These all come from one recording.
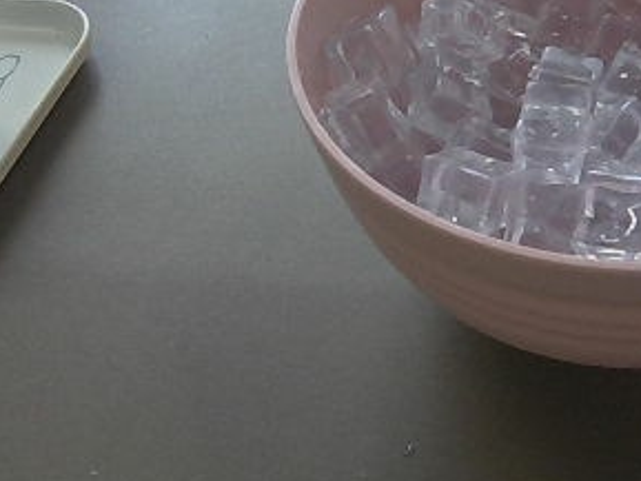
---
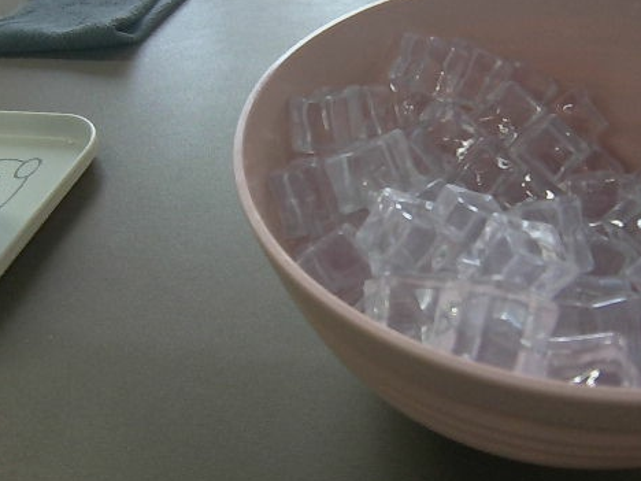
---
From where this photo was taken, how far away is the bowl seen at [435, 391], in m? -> About 0.145 meters.
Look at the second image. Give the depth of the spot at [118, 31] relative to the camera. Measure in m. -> About 0.462 meters.
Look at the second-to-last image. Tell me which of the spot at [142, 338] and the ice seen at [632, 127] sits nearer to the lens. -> The ice seen at [632, 127].
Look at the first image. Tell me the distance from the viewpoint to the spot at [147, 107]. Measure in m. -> About 0.448 meters.
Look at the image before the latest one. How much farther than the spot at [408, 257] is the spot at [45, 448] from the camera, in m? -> About 0.061 meters.
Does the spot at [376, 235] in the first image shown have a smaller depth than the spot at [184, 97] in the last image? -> Yes.
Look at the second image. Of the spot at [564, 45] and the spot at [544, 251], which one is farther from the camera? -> The spot at [564, 45].
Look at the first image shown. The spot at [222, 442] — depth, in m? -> About 0.331 meters.
